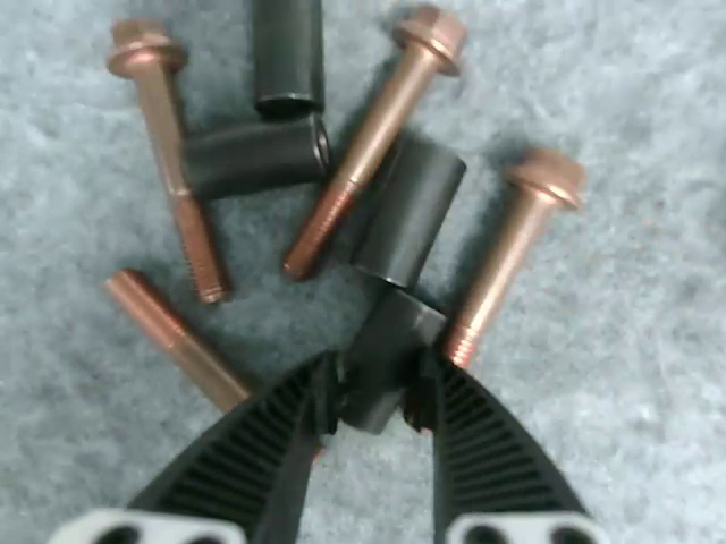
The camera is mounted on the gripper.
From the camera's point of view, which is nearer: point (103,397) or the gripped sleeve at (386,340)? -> gripped sleeve at (386,340)
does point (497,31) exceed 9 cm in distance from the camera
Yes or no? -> yes
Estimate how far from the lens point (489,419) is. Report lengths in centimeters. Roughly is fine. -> 10
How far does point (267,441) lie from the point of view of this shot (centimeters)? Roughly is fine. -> 9
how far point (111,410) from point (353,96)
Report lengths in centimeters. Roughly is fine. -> 11
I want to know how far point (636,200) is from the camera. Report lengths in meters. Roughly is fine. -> 0.13
